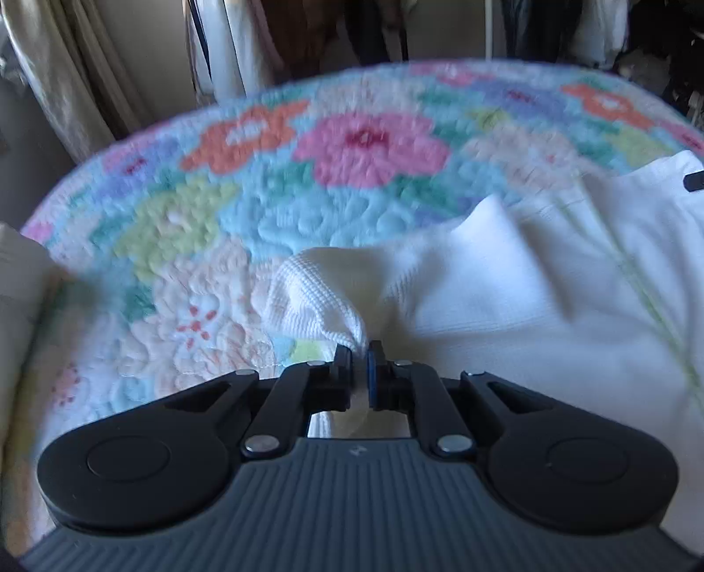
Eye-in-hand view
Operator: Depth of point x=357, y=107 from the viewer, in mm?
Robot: Approx. 369 mm.
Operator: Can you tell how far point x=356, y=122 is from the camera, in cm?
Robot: Approx. 34.1 cm.
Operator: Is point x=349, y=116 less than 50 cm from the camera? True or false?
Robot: True.
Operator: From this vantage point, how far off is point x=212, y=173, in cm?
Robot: Approx. 32.4 cm.
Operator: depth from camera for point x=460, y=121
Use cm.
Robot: Approx. 32.5 cm.
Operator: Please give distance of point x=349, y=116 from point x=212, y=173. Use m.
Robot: Approx. 0.169 m.
